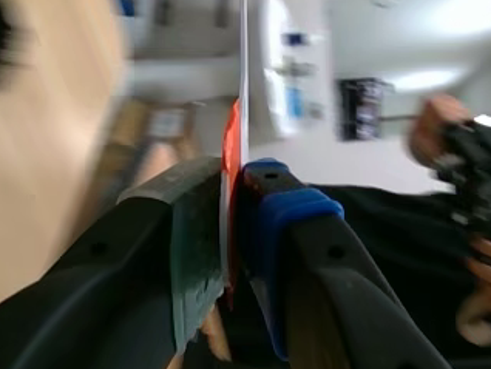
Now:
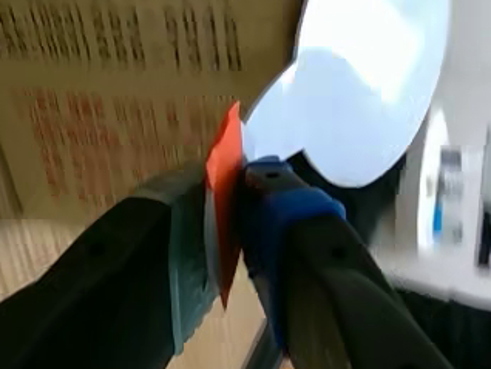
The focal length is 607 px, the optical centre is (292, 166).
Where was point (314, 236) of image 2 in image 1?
on the gripper
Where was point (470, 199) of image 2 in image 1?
[323, 79]
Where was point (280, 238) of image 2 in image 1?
on the gripper
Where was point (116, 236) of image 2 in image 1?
on the gripper
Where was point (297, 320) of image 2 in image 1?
on the gripper
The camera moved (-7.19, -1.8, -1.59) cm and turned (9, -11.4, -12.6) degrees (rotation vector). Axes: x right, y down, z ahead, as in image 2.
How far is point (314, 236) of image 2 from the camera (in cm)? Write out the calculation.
In image 1: it moves with the camera, so can't triangulate
Depth by eye ≈ 9.6 cm
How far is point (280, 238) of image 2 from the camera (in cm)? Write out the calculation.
In image 1: it moves with the camera, so can't triangulate
Depth by eye ≈ 10.0 cm
